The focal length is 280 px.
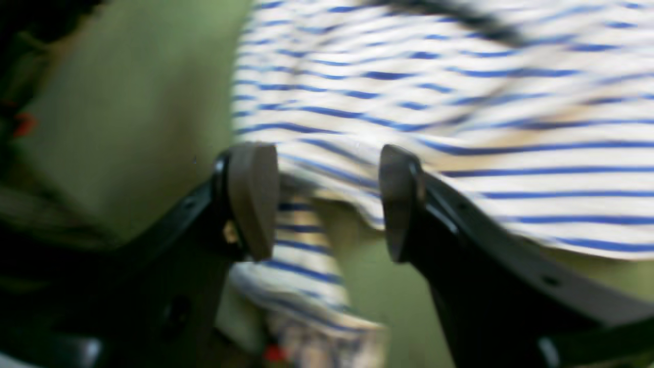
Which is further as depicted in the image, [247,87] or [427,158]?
[247,87]

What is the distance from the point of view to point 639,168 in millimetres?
162

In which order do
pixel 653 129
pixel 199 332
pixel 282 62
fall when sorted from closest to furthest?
pixel 199 332 < pixel 653 129 < pixel 282 62

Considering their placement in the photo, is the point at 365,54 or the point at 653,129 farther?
the point at 365,54

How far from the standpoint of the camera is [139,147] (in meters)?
0.297

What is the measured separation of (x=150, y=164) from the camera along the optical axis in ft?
0.935

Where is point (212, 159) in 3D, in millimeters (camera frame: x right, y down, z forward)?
(-109, -24, 265)

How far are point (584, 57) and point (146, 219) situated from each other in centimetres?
37.8

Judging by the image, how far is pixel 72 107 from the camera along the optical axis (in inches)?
13.98

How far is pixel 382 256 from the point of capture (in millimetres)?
194

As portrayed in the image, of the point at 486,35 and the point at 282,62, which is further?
the point at 282,62

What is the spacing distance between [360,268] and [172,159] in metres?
0.213

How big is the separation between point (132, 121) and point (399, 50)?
0.295 m

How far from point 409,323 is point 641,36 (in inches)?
9.81

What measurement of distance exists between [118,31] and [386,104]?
0.398 metres

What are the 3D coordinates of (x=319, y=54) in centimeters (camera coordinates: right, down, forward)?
(-0.9, -12.5, 27.0)

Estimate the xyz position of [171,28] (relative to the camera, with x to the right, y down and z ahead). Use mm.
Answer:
(-196, -196, 349)

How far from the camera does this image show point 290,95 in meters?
0.264

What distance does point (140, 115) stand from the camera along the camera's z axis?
313 mm

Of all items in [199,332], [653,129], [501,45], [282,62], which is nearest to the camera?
[199,332]

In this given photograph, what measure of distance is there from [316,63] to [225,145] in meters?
0.117

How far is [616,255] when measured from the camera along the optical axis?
0.156 metres

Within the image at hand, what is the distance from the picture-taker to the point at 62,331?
0.043 m
